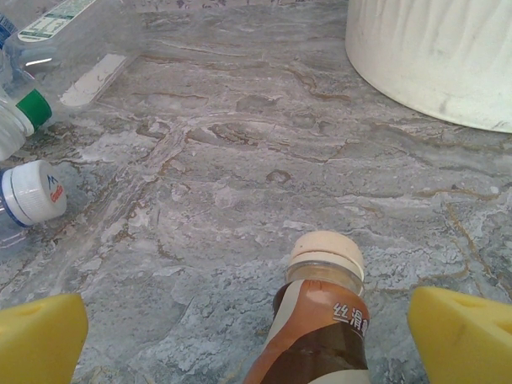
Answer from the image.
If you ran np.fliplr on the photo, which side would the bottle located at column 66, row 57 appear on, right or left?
right
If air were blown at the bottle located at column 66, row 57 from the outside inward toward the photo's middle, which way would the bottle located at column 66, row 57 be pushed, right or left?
right
